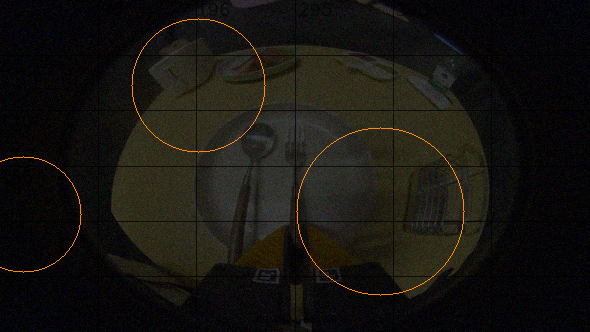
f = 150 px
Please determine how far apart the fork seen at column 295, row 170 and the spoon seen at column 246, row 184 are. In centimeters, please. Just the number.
5.7
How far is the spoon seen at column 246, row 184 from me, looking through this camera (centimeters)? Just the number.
15.1
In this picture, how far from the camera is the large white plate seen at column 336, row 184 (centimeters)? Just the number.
16.7
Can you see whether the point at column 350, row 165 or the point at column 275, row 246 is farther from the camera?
point at column 350, row 165
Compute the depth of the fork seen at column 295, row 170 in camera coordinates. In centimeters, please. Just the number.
17.1
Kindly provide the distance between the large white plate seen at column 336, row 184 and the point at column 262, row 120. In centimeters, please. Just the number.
13.8
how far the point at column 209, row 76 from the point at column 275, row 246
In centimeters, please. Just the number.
48.2
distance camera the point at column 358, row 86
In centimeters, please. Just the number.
23.5
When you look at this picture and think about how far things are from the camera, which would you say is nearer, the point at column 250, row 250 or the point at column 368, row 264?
point at column 368, row 264
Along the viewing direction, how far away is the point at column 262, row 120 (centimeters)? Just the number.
19.3
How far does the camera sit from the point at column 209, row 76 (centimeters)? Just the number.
28.7
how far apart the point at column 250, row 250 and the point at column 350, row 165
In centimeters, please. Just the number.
14.5
